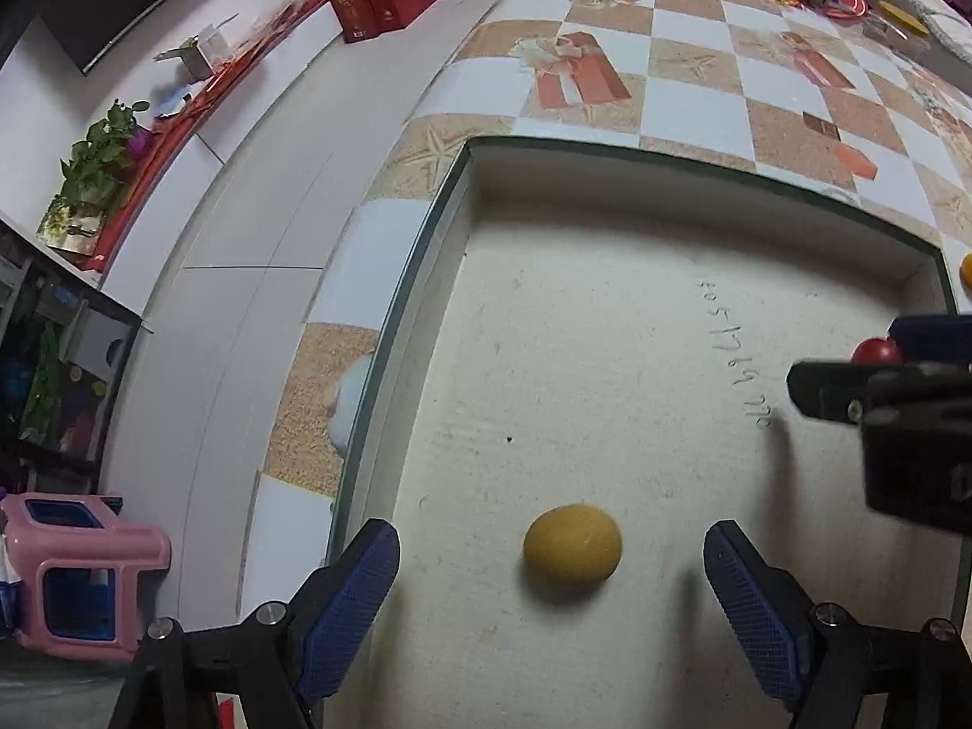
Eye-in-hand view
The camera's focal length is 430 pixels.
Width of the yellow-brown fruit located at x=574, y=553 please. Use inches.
Roughly 1.1 inches.
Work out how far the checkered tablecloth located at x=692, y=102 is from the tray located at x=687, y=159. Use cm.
Roughly 10.5 centimeters.
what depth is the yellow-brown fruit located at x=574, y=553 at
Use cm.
Roughly 11.0 centimeters.
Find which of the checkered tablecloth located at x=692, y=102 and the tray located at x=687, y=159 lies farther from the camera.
The checkered tablecloth.
